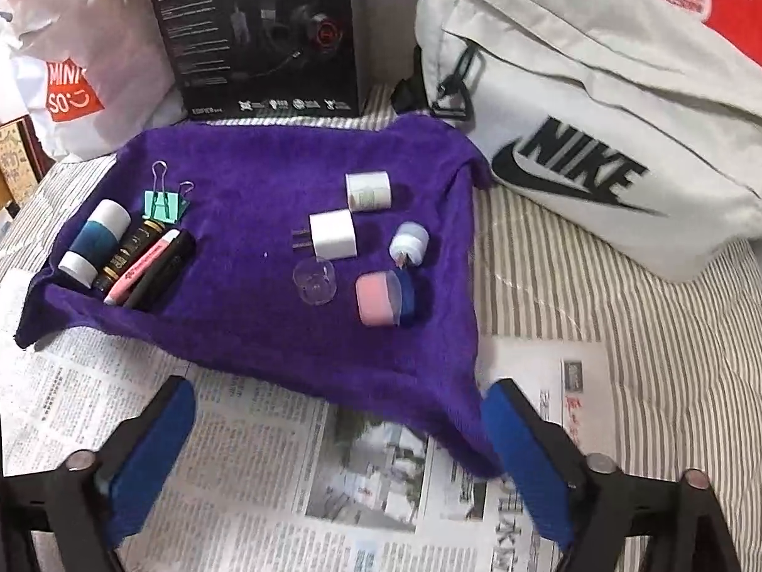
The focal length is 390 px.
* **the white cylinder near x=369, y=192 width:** 3.2 cm
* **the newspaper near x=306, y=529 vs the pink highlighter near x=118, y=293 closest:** the newspaper
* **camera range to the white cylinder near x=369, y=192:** 27.9 cm
